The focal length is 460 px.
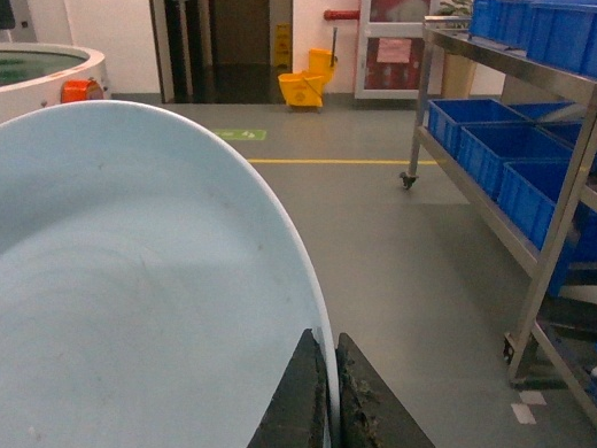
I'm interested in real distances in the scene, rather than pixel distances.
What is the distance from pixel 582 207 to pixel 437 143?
1276 mm

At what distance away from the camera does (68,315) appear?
0.435 ft

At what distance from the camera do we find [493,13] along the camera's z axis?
7.004 feet

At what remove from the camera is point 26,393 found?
127mm

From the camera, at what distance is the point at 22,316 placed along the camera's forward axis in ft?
0.447

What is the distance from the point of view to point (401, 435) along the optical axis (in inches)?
2.72

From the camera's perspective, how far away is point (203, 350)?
116mm

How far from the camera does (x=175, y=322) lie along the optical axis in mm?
121

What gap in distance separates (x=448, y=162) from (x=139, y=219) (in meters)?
2.195

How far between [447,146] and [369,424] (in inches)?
93.16

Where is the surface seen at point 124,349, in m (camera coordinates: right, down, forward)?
(-0.048, 0.035, 0.124)

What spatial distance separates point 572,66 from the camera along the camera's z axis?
130.7cm

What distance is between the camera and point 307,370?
8.1cm

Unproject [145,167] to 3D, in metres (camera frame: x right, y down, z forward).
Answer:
(-0.044, -0.016, 0.132)

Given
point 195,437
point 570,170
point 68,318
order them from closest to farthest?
point 195,437 → point 68,318 → point 570,170

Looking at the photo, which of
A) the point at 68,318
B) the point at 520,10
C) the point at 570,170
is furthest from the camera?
the point at 520,10

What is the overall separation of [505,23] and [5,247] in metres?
2.250

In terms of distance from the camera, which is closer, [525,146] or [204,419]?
[204,419]

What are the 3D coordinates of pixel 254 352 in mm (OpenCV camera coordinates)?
(-11, 31, 110)

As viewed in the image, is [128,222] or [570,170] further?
[570,170]

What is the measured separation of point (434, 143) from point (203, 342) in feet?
8.001

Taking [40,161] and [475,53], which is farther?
[475,53]

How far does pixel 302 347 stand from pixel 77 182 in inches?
3.72
